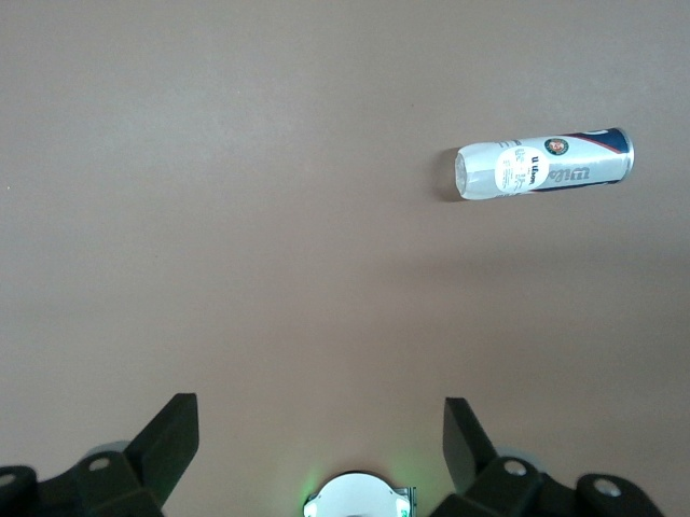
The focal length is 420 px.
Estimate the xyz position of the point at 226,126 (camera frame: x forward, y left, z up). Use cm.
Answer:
(58.6, 17.1, 19.2)

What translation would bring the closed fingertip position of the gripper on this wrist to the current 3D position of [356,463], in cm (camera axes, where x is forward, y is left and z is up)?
(56.2, -2.4, -28.8)

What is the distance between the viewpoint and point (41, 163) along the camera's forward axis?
0.596 m

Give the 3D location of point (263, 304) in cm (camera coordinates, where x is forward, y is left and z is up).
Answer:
(65.2, 13.2, -6.4)

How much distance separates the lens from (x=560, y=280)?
64.7cm

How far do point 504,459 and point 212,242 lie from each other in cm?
57.7

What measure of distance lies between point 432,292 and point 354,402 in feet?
0.747

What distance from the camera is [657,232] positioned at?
2.065 feet

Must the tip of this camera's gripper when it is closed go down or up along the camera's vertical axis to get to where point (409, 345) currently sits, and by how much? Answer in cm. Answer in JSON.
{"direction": "down", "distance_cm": 7.0}

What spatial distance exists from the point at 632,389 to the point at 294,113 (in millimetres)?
703

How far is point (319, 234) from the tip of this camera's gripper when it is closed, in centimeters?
47.4

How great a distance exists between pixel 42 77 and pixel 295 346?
0.523 metres

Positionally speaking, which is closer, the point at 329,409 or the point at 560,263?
the point at 560,263

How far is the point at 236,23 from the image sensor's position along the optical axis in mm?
553

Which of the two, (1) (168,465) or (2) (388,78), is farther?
(2) (388,78)

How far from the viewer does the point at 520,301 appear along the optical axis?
2.149ft

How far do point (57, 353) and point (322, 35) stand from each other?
0.641 meters

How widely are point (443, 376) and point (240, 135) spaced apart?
1.606ft

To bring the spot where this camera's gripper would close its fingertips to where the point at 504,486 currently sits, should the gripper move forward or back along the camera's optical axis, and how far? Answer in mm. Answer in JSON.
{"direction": "back", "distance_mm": 65}

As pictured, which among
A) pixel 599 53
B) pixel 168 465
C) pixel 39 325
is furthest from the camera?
pixel 39 325

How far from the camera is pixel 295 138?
1.939ft

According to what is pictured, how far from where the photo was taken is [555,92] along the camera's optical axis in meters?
0.579

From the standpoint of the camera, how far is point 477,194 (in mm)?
555

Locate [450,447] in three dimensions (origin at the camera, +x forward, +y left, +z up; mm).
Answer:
(148, -36, -65)

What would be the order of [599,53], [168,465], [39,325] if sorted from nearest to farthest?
[168,465] → [599,53] → [39,325]

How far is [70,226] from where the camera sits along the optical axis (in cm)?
62.0
